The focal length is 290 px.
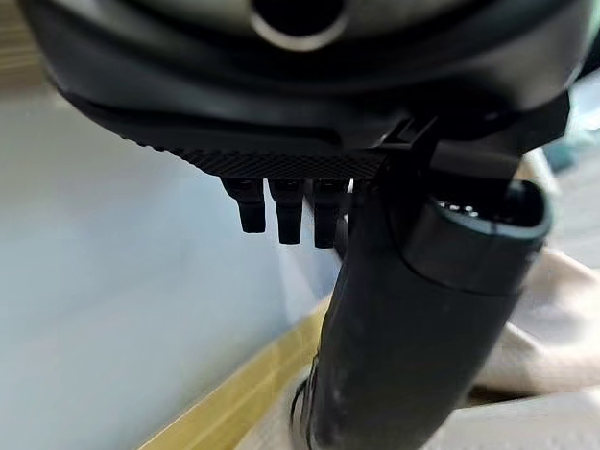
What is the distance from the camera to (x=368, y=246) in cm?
6.4

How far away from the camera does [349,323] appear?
7.3 cm

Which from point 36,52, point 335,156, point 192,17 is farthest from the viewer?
point 36,52

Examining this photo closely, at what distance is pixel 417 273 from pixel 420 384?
0.035 meters

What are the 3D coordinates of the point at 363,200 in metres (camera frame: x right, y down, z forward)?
(0.015, -0.006, 0.070)

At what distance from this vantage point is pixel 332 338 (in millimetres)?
80

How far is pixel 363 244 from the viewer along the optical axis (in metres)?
0.066

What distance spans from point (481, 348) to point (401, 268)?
2.8cm

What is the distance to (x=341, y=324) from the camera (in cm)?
7.6

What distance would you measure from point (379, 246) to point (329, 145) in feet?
0.076

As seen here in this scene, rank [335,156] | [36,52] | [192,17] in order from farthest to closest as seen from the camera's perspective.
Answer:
[36,52] > [335,156] > [192,17]

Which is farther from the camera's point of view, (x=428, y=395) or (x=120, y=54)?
(x=428, y=395)

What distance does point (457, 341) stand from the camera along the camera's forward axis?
0.202 feet

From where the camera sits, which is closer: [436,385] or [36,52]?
[436,385]

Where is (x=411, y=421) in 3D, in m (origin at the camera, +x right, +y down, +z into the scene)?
(0.032, 0.057, 0.080)

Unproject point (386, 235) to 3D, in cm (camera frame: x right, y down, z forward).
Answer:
(1.8, 0.2, 5.9)

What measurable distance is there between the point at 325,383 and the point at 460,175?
7.0 cm

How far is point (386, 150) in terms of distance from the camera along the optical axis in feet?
0.197

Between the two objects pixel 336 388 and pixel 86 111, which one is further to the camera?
pixel 336 388

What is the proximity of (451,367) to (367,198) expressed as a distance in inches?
1.78

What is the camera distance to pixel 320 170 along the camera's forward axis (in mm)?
77

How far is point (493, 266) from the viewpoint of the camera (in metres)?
0.052
